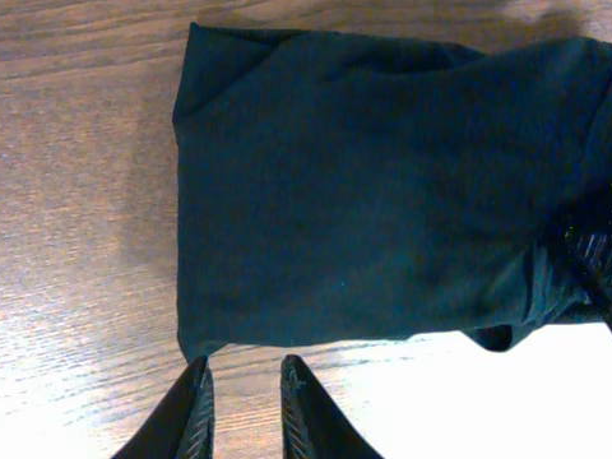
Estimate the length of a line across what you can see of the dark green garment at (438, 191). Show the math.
Physical size ~ 17.4 cm
Edge pixels: (180, 191), (585, 191)
Size in pixels = 585 - 180 = 405 px
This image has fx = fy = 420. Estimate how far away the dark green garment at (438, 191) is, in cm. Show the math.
Depth = focal length * physical size / size in pixels = 420 * 17.4 / 405 = 18.0 cm
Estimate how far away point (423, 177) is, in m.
0.170
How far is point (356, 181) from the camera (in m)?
0.168
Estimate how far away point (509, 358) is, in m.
0.236
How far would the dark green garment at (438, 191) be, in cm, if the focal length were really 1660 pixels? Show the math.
Depth = focal length * physical size / size in pixels = 1660 * 17.4 / 405 = 71.3 cm
